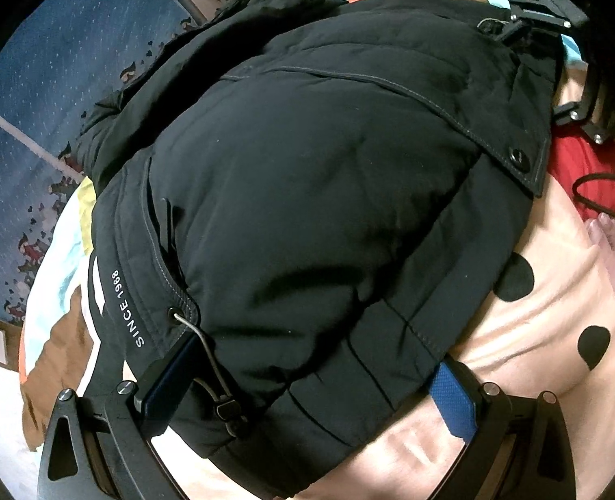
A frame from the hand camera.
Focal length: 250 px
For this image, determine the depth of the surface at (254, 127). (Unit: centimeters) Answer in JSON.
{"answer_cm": 12}
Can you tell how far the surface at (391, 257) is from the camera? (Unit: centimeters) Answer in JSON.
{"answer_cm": 9}
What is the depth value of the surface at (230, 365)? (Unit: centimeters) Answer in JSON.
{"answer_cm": 10}
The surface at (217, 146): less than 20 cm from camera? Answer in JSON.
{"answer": true}
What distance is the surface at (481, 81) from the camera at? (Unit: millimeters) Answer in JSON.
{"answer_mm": 102}
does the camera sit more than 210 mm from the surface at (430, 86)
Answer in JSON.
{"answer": false}
